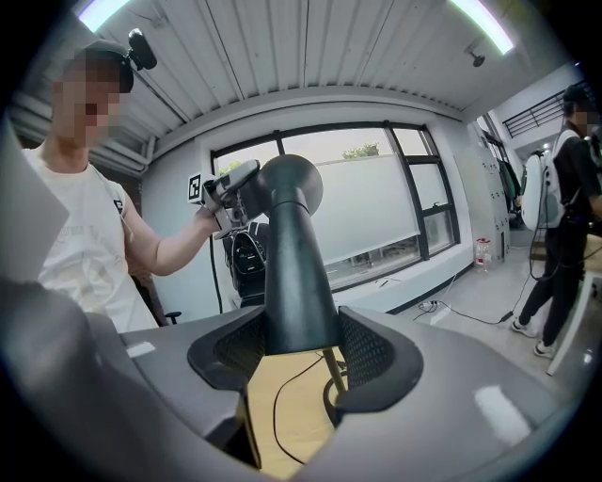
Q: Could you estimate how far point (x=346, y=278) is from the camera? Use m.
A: 1.791 meters.
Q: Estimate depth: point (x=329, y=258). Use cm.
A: 173.9 centimeters, roughly.
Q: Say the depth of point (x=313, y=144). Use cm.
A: Maybe 173.0 centimeters.
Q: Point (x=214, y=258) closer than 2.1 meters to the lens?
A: Yes.
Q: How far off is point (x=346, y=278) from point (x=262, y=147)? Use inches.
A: The distance is about 81.7 inches.
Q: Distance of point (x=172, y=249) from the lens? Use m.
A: Close to 0.279 meters.
